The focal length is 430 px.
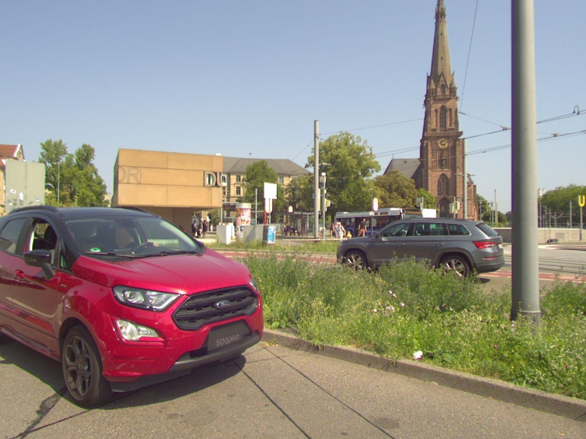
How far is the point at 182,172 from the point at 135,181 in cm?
414

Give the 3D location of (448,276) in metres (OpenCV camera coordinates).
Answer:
(2.59, 0.93, 7.31)

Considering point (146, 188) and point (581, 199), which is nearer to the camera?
point (146, 188)

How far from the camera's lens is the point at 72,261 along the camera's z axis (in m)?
3.58

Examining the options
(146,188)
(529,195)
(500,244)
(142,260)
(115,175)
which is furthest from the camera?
(115,175)

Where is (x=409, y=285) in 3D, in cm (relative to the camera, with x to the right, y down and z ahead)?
(187, 104, 702)

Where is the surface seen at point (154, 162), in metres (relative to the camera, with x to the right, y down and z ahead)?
(-12.08, -4.80, 36.71)

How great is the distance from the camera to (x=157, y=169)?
3682cm

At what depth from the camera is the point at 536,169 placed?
16.9 feet

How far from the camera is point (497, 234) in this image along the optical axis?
10766 millimetres

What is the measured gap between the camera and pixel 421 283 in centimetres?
701

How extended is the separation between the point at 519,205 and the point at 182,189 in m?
34.9

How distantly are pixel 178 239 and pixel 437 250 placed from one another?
8.28 metres

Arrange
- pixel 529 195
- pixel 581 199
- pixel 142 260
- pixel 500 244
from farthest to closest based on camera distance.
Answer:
pixel 581 199, pixel 500 244, pixel 529 195, pixel 142 260

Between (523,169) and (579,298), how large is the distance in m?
2.02

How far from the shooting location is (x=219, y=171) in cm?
3915

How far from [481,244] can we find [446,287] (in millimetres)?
4831

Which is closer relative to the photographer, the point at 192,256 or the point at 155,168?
the point at 192,256

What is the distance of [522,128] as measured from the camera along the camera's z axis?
5.26 meters

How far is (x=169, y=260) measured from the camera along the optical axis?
152 inches

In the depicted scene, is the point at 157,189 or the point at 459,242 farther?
the point at 157,189

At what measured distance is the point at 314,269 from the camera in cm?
751

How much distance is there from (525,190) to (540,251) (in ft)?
2.34
